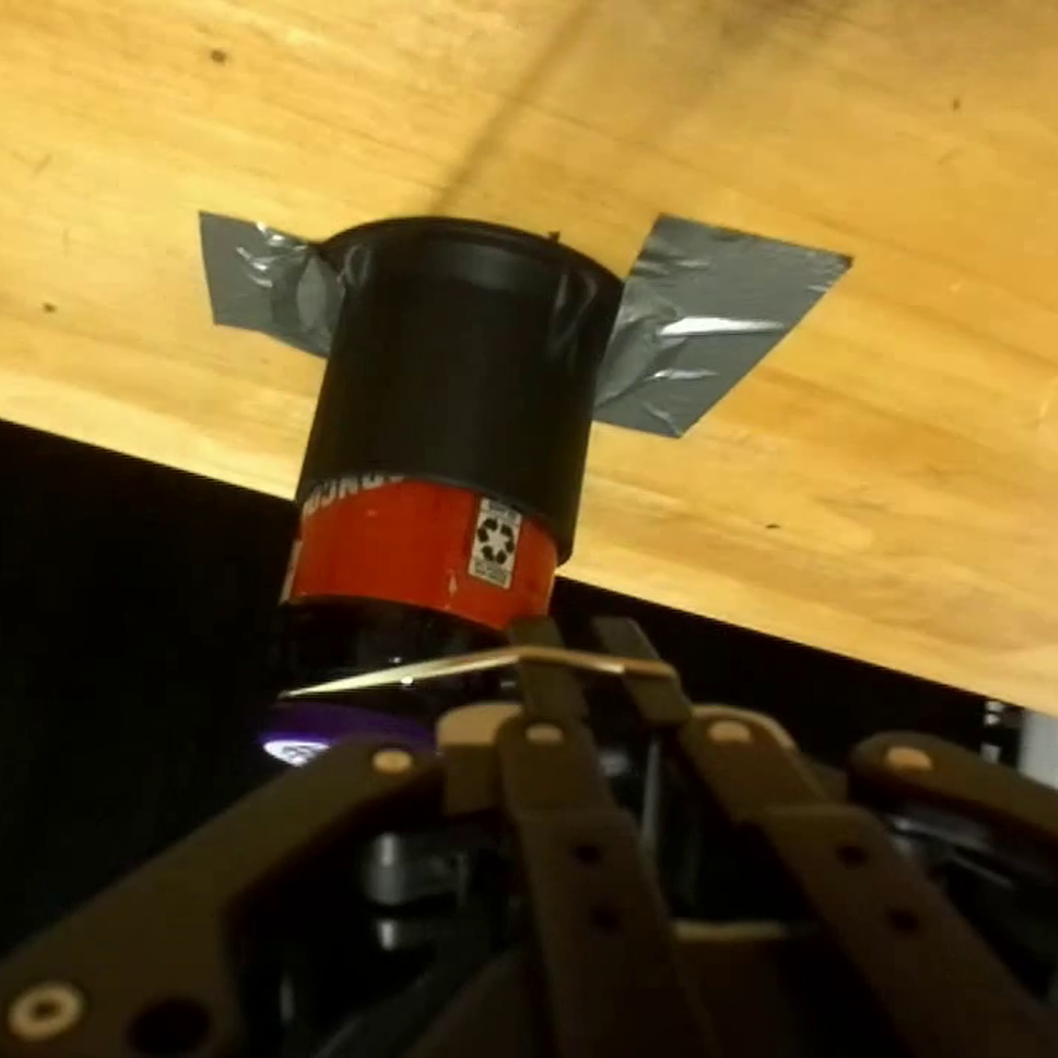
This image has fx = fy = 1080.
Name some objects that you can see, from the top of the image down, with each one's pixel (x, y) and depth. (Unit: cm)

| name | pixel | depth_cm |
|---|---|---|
| silver duct tape | [703, 306] | 30.1 |
| black cylindrical cup | [468, 354] | 28.3 |

